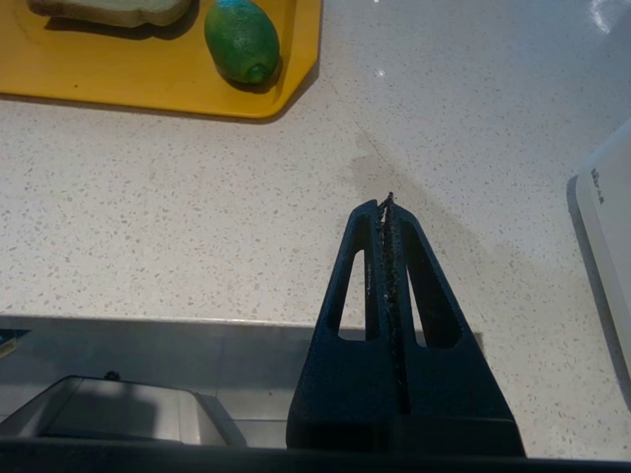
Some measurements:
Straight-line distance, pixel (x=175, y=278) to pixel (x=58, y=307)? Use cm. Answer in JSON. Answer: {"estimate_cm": 7.5}
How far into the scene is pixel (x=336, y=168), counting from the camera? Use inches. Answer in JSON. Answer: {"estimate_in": 13.3}
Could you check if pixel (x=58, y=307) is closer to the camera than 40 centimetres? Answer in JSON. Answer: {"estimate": true}
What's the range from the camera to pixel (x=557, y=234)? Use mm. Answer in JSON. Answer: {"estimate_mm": 316}
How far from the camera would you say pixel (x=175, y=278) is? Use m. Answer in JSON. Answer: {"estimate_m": 0.295}
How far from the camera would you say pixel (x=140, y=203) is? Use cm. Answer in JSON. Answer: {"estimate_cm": 32.0}
